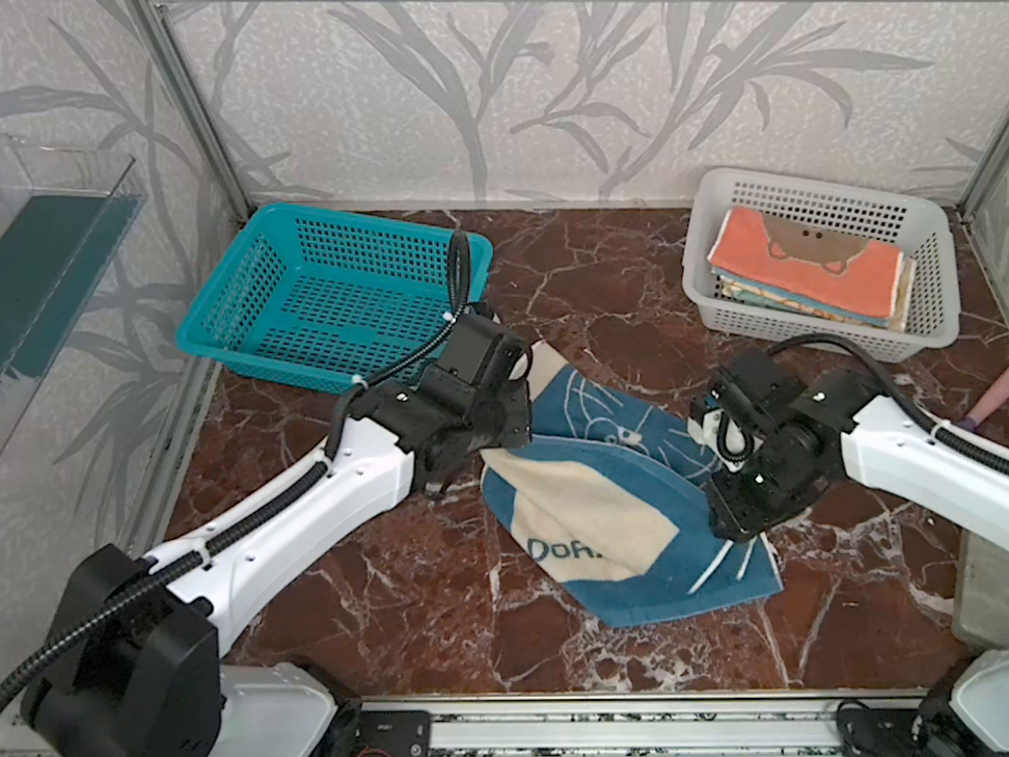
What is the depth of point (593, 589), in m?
0.852
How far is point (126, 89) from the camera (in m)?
0.984
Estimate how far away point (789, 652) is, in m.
0.821
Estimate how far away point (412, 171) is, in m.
1.241
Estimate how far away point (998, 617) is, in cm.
81.4
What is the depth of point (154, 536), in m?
0.922
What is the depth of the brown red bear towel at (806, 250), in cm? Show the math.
Actual size ~ 27.9 cm
Endpoints: (710, 220), (901, 281)
Size in pixels = sqrt((901 - 710)**2 + (281 - 220)**2) = 201 px
Focal length ~ 760 px
Distance from the camera = focal length * actual size / size in pixels = 760 * 27.9 / 201 = 105.5 cm
